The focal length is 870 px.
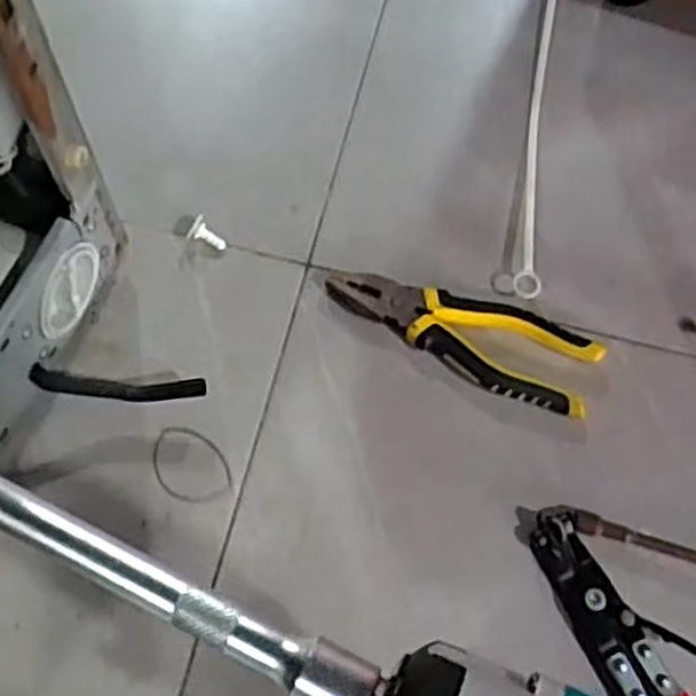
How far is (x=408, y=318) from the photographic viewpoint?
57.6 cm

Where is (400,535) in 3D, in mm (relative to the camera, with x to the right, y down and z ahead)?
(33, 118, 545)

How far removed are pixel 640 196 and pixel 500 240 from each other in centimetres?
11.1

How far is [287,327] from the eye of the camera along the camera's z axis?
589 mm

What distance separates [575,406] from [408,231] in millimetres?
166

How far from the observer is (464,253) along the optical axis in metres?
0.602

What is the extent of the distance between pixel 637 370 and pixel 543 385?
0.235 ft

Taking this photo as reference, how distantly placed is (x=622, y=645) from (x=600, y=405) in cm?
15.0

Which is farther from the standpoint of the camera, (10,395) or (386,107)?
(386,107)

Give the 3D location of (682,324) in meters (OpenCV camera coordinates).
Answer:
(0.233, -0.016, 0.598)

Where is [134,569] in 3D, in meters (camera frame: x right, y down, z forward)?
(-0.071, 0.073, 0.289)

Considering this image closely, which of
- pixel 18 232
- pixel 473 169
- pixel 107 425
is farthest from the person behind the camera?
pixel 473 169

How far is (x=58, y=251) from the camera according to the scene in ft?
1.610

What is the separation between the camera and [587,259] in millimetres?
606

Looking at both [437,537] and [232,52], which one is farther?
[232,52]

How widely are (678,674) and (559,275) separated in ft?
0.873

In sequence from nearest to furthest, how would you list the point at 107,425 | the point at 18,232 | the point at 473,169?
the point at 18,232, the point at 107,425, the point at 473,169

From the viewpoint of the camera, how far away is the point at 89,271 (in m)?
0.535

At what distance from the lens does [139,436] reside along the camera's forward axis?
0.562 meters

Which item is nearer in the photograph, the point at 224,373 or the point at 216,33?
the point at 224,373

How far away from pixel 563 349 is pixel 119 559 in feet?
1.196

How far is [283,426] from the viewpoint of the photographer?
565 mm

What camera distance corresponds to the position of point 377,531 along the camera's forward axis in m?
0.544
